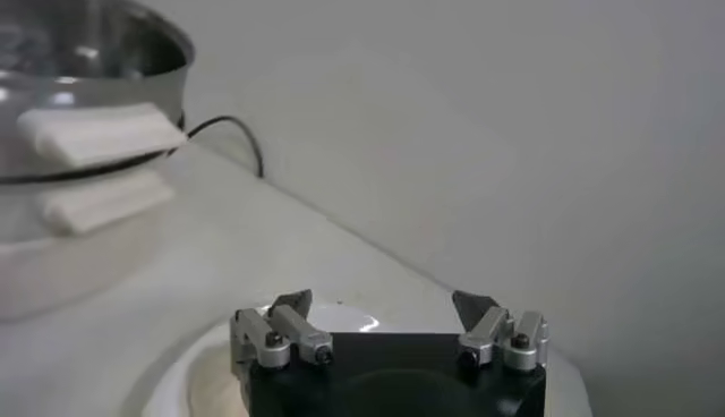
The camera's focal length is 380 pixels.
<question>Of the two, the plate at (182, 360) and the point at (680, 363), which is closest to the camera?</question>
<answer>the plate at (182, 360)</answer>
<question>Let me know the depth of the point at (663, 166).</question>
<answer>~43.1 cm</answer>
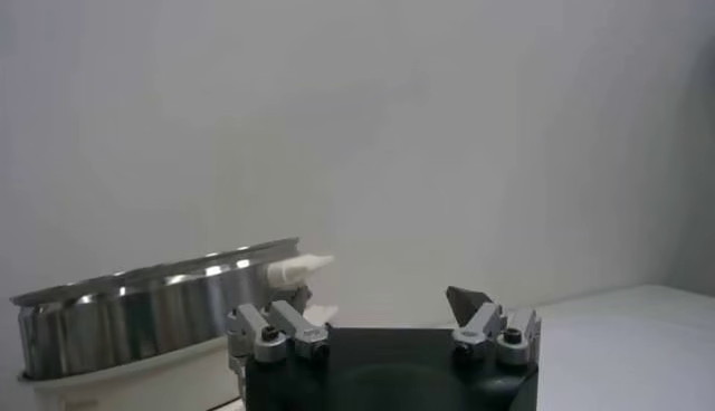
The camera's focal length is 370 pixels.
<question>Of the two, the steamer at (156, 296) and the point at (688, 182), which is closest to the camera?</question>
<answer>the steamer at (156, 296)</answer>
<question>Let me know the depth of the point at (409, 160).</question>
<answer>~71.9 cm</answer>
